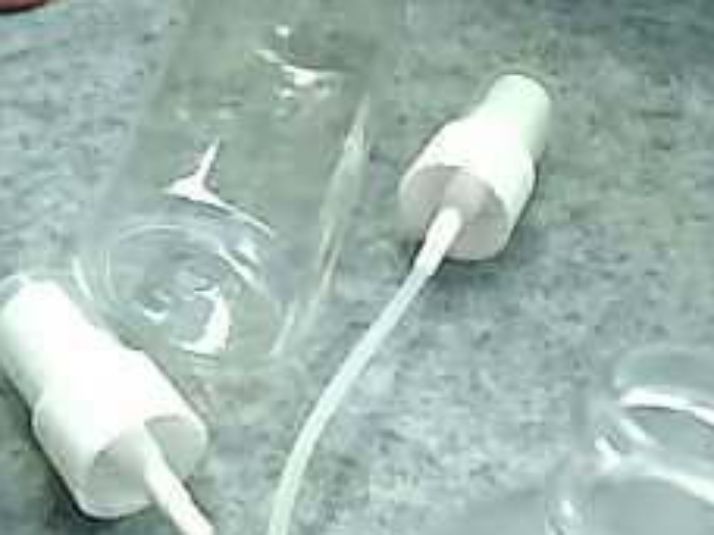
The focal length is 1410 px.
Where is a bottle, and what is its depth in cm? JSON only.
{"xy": [214, 226], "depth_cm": 27.3}
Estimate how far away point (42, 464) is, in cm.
23.4
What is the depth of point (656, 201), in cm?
29.6
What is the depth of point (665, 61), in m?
0.33
